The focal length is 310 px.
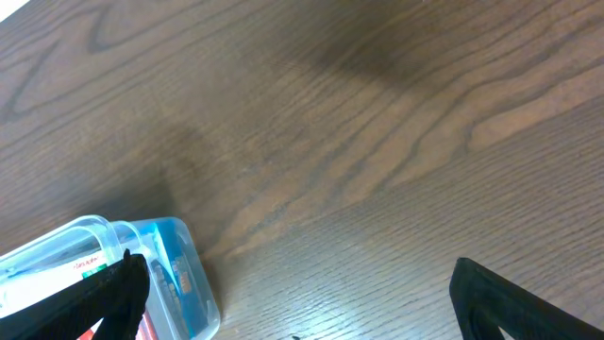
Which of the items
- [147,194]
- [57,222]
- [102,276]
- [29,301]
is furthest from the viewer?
[57,222]

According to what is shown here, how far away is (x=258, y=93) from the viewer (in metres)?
0.271

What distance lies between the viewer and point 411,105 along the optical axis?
0.789 ft

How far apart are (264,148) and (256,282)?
0.385 ft

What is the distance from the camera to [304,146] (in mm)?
260

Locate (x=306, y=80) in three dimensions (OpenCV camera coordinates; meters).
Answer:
(0.006, -0.075, 0.261)

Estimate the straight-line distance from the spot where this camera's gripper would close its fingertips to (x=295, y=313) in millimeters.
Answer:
186

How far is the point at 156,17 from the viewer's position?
298 millimetres

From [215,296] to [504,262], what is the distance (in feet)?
0.779

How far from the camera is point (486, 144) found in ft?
0.746

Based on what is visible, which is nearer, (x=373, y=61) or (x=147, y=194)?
(x=373, y=61)

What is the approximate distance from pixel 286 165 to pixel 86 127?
8.66 inches

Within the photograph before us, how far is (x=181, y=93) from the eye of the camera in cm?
28.9

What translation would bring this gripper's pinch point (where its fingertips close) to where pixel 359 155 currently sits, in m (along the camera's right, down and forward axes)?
(0.049, -0.046, 0.154)

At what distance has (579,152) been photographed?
0.700 feet

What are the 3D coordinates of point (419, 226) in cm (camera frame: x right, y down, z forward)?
(9.3, 4.5, 23.7)

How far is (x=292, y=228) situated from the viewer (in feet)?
0.856

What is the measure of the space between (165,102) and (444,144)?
0.251 metres

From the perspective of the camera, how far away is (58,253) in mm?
222

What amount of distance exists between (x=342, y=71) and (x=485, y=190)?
5.68 inches

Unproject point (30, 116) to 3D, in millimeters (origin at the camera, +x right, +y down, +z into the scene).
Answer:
(-295, -57, 332)

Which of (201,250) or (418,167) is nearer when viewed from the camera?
(418,167)

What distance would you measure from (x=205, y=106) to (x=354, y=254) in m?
0.186

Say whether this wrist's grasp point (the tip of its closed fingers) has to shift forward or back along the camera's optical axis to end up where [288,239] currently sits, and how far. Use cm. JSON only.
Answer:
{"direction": "forward", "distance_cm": 16.6}

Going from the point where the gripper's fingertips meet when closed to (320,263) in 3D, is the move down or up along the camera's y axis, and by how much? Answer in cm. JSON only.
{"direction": "down", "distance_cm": 4.4}

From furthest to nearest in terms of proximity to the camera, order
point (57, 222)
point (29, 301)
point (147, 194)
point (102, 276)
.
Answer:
point (57, 222), point (147, 194), point (29, 301), point (102, 276)

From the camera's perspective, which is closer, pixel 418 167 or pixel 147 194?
pixel 418 167
